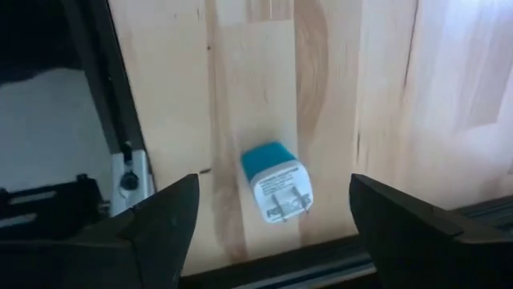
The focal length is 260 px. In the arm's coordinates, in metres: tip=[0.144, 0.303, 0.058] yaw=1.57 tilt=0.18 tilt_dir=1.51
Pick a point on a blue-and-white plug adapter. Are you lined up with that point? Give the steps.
Blue-and-white plug adapter: pixel (276, 173)
Where the gripper would land: (252, 136)
Offset right in the image ≈ 0.007 m
Offset up in the image ≈ -0.010 m
Image right, in the arm's axes = (cos(yaw), sin(yaw)) = (cos(1.57), sin(1.57)) = (0.001, 1.000)
Image up, in the arm's axes = (-sin(yaw), cos(yaw)) = (-1.000, 0.001)
Move = offset right · image right + offset up · image up = 0.007 · (0.001, 1.000) + (-0.010) · (-1.000, 0.001) = (0.010, 0.007) m
Target = tip + move = (0.144, 0.303) + (0.010, 0.007) = (0.154, 0.310) m
Distance to move = √(0.010² + 0.007²) = 0.012 m
Lined up (within 0.02 m)? 0.012 < 0.02, so yes
